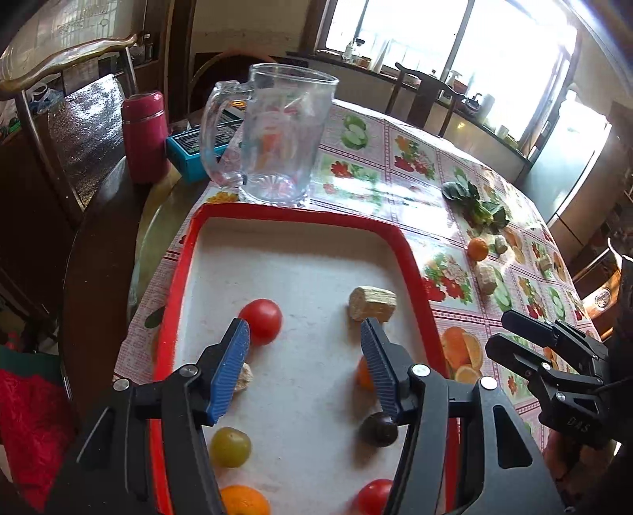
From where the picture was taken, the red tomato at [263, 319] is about 0.16 m away.
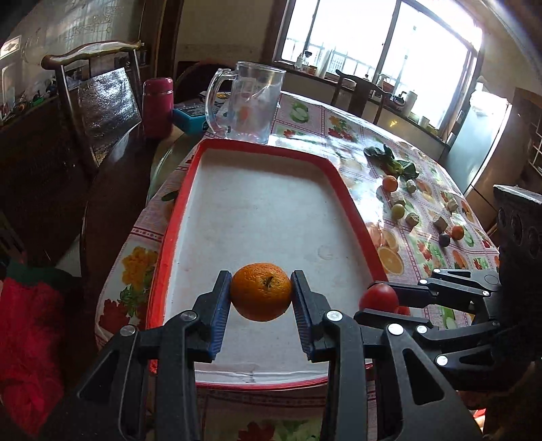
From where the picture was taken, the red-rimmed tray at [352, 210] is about 0.25 m away.
